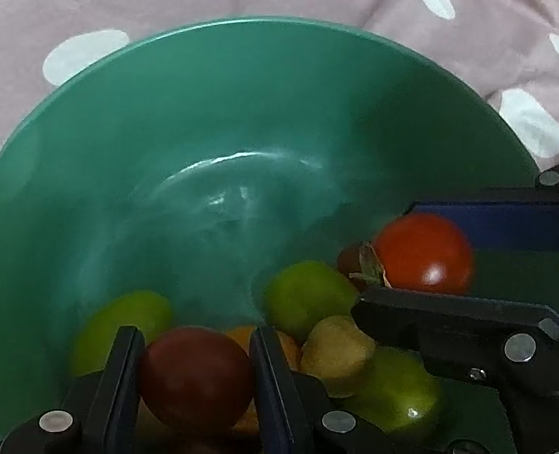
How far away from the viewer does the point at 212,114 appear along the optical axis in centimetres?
19.9

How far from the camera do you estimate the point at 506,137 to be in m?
0.148

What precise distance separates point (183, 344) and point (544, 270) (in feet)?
0.392

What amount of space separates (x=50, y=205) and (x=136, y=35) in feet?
0.614

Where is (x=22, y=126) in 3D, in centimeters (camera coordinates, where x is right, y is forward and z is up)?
(-9.4, 14.0, 3.8)

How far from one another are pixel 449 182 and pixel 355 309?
99 mm

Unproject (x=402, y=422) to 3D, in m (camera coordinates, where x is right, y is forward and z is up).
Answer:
(0.044, 0.136, -0.066)

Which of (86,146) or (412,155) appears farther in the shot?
(412,155)

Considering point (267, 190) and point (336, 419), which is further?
point (267, 190)

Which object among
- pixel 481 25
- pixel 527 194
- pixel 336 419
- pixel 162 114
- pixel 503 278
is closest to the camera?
pixel 336 419

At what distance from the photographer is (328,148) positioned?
215 millimetres

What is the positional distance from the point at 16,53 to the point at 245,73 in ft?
0.715

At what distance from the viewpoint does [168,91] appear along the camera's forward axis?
18.3cm

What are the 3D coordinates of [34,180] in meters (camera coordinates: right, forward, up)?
(-0.093, 0.148, 0.018)

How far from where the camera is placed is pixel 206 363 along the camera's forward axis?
0.326 feet

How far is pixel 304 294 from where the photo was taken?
0.529ft

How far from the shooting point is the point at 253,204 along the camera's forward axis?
0.210 meters

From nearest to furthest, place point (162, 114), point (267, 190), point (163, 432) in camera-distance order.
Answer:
point (163, 432), point (162, 114), point (267, 190)

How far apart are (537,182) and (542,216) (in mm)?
11

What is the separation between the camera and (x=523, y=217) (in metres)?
0.109

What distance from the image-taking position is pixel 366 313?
0.362 feet

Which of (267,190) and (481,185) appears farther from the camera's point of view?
(267,190)

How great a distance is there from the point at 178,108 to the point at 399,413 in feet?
0.510
